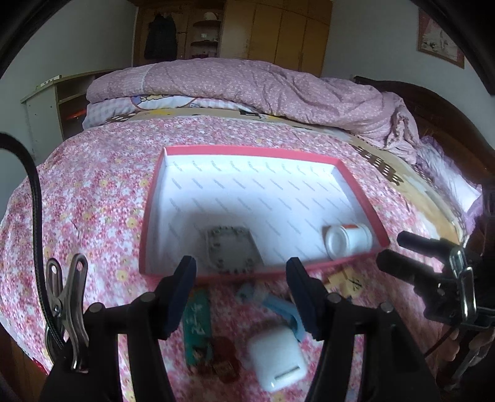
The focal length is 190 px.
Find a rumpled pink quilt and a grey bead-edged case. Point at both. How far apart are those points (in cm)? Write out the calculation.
Rumpled pink quilt: at (247, 83), depth ≈ 61.1 cm
Grey bead-edged case: at (230, 252), depth ≈ 16.3 cm
Offset in the image plane ≈ 52.9 cm
Depth offset = 61.1 − 16.3 = 44.8 cm
Straight-line distance = √(offset in the image plane² + depth offset²) = √(52.9² + 44.8²) = 69.3 cm
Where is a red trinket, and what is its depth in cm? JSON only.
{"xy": [223, 362], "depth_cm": 11.6}
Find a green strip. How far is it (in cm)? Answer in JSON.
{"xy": [196, 325], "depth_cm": 12.9}
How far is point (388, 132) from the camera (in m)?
0.672
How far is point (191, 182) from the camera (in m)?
0.234
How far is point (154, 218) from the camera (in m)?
0.183
